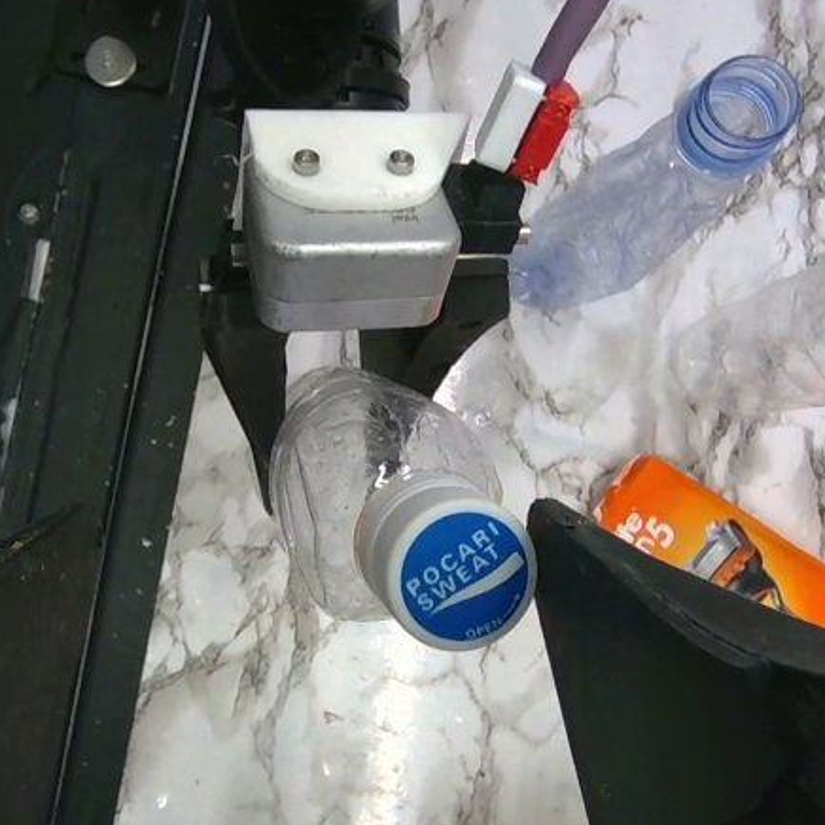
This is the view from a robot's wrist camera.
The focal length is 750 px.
Please say whether the bluish bottle at [640, 201] lies to the right of the robot's hand.
yep
What is the depth gap between the gripper fingertips and the bluish bottle at [640, 201], along the approach direction only?
about 16.7 centimetres
